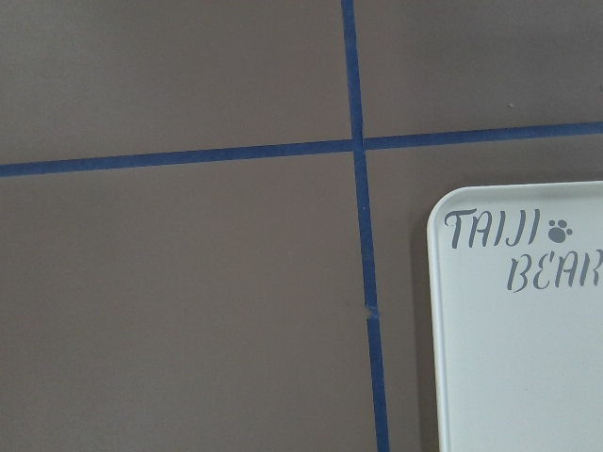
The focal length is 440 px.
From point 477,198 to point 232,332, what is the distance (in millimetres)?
224

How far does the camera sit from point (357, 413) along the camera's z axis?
1.150 feet

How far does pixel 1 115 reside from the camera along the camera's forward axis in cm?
35.3

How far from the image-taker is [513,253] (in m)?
0.353

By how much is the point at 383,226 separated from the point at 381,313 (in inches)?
2.75

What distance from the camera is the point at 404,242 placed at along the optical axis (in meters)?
0.354

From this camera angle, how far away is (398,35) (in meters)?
0.359

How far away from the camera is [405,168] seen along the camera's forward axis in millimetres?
356

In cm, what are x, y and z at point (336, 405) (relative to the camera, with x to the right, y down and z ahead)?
(2.8, 14.2, 35.1)

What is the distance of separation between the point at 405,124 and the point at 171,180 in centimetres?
19.6

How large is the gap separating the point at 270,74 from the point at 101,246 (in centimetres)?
19.5

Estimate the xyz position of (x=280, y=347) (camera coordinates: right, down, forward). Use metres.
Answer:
(-0.017, 0.096, 0.351)

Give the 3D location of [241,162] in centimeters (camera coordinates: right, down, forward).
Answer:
(-4.9, -5.4, 35.5)

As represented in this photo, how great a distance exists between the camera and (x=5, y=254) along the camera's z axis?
35.0 cm

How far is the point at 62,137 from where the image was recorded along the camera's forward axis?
0.353 meters

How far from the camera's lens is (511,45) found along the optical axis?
0.360 meters

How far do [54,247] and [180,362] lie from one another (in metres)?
0.137

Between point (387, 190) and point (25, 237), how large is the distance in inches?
11.57
